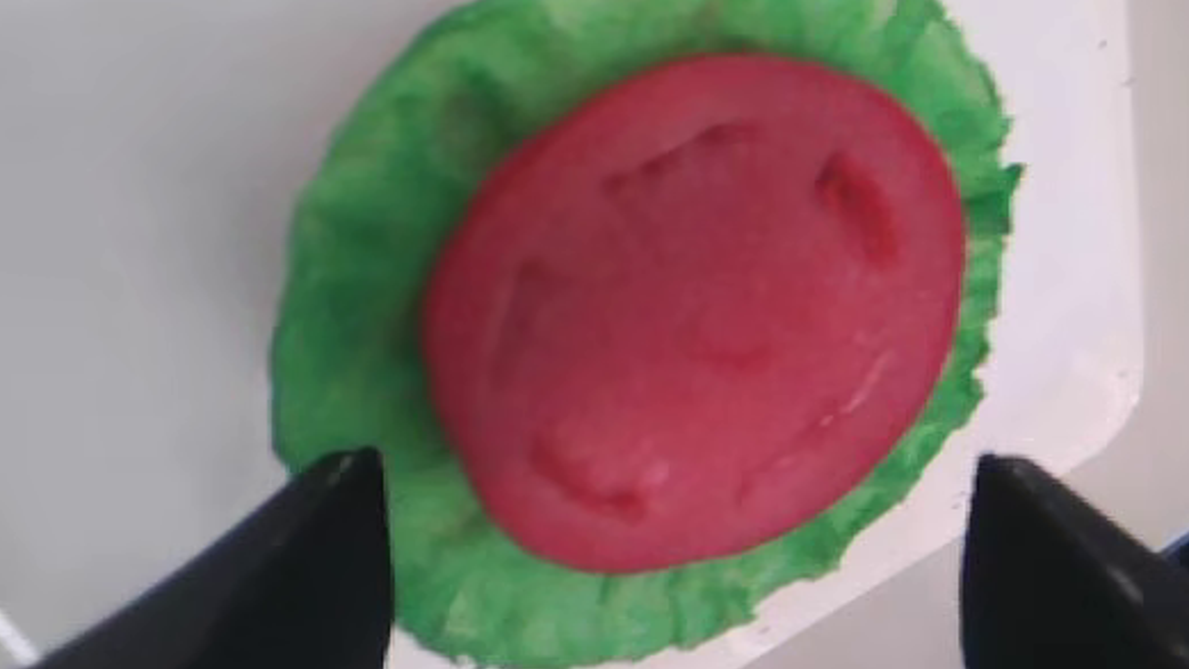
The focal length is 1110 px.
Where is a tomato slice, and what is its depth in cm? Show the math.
Position in the image: (692, 302)
Edges: (451, 437), (952, 178)
Span in the image = sqrt((952 - 451)**2 + (437 - 178)**2) = 564 px
True span ~ 8.0 cm
Depth = focal length * true span / span in the image = 1110 * 8.0 / 564 = 15.7 cm
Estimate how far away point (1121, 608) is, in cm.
8.5
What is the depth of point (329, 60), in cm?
15.0
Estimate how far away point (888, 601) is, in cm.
23.8
